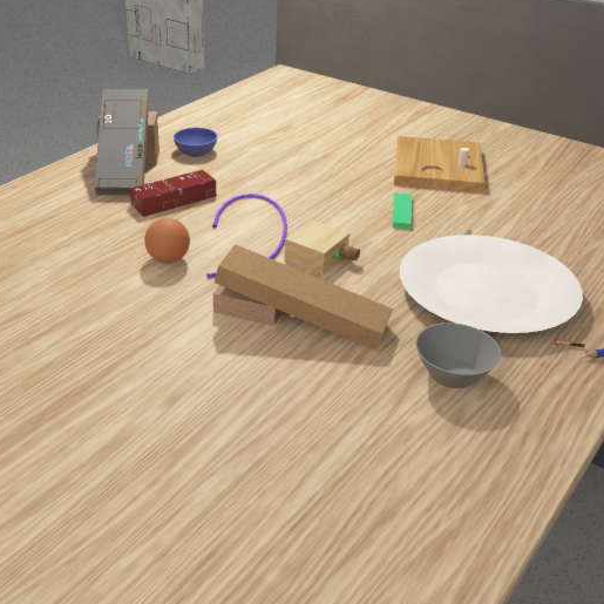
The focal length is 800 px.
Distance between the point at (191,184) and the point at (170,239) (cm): 21
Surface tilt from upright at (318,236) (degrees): 90
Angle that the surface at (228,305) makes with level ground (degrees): 90
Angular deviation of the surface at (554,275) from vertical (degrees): 69
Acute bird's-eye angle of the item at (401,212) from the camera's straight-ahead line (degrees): 5
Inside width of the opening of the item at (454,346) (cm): 10
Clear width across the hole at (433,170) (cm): 4
